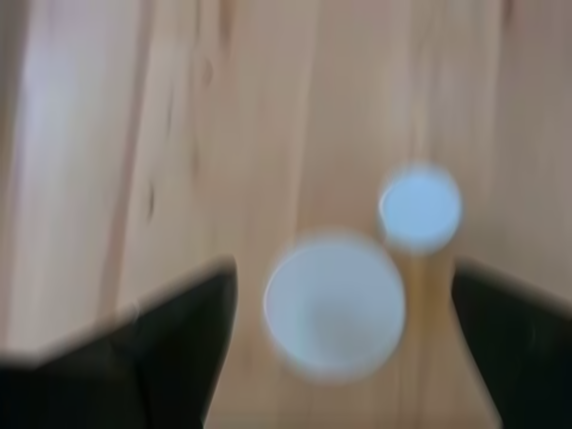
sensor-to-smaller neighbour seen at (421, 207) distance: 5 in
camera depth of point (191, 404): 3 in
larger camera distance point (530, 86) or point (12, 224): point (12, 224)
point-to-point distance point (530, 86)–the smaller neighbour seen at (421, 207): 4 in
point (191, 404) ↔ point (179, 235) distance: 5 in
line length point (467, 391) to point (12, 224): 10 in
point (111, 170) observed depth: 8 in
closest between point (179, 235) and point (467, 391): point (467, 391)
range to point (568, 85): 7 in
